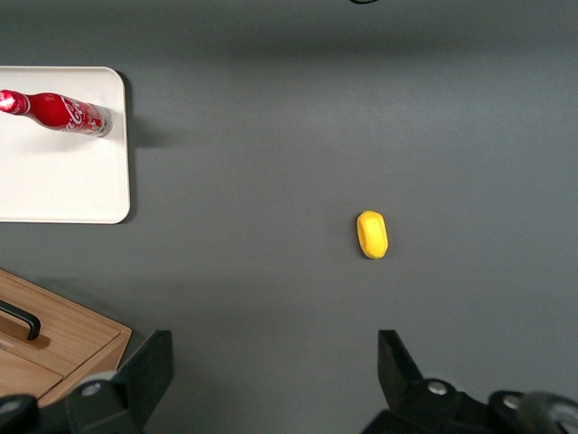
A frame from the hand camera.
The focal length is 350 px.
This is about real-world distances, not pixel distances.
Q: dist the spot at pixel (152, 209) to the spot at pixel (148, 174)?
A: About 62 millimeters, straight-line.
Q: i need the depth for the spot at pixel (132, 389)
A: 108 millimeters, roughly.
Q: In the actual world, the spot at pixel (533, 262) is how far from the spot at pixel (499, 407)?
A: roughly 645 millimeters
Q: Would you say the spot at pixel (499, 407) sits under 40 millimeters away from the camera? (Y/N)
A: N
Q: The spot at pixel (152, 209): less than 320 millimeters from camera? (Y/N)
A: N
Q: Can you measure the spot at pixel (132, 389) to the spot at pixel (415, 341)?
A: Around 622 millimeters, point to point.
